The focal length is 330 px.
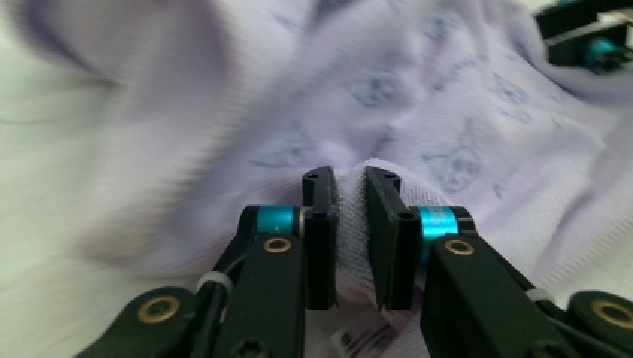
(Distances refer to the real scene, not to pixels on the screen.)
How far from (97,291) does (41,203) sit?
40 millimetres

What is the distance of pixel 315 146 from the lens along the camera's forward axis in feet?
0.389

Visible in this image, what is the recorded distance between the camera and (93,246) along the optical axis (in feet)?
0.337

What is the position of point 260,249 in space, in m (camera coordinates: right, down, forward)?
(-0.012, 0.015, 0.066)

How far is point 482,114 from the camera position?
0.524ft

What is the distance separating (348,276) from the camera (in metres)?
0.088

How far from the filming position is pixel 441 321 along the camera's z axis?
0.068m

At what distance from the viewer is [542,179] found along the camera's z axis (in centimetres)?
14.4

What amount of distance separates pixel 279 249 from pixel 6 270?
0.092 metres

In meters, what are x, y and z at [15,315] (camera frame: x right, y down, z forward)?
(-0.085, 0.039, 0.091)

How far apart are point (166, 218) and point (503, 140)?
14.9cm

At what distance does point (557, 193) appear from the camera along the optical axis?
13.8 centimetres

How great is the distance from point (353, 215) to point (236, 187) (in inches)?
1.43

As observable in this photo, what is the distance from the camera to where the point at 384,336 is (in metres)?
0.088

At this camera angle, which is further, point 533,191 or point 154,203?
point 533,191

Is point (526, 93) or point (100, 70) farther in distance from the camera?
point (526, 93)

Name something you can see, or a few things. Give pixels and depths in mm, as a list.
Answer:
- purple cloth (448, 97): 160 mm

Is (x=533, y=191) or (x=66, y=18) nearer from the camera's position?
(x=66, y=18)
